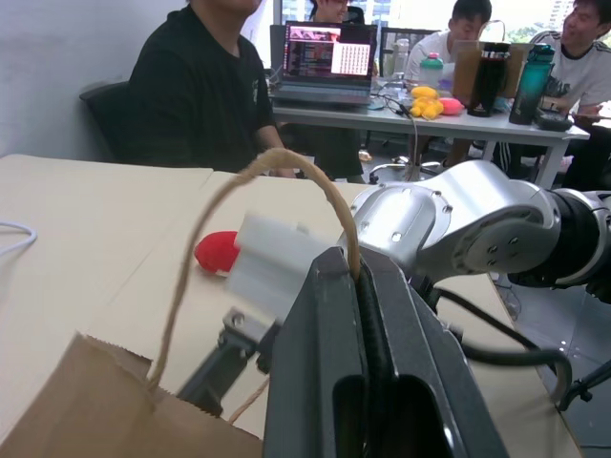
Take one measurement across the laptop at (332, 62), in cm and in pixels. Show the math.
Physical size ≈ 31.8 cm
Edge pixels: (283, 59), (372, 66)
Apparent size = √((372 - 283)² + (66 - 59)²) = 89 px
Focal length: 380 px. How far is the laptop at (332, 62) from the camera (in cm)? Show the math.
Depth = focal length · physical size / apparent size = 380 · 31.8 / 89 = 135.8 cm
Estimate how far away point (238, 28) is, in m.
0.896
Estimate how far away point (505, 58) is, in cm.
113.7
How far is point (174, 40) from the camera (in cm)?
85.5
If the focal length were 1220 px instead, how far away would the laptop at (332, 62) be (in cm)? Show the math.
Depth = focal length · physical size / apparent size = 1220 · 31.8 / 89 = 435.9 cm
